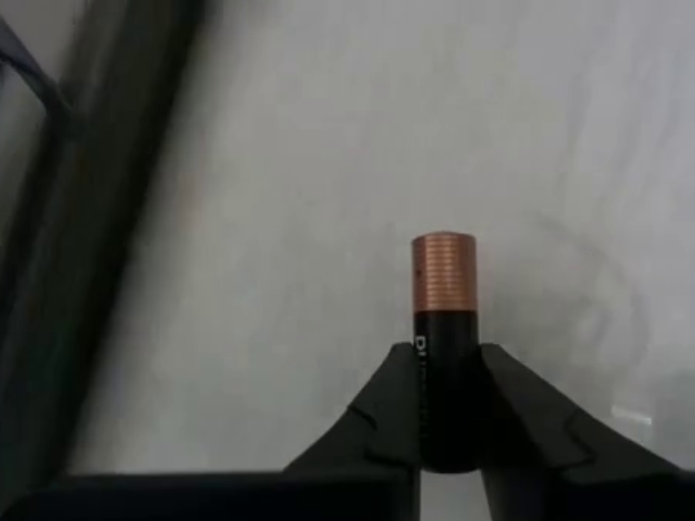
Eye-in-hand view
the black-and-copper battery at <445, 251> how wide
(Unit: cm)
1.2
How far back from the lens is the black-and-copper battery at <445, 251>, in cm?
9.5
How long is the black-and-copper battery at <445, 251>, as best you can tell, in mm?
44
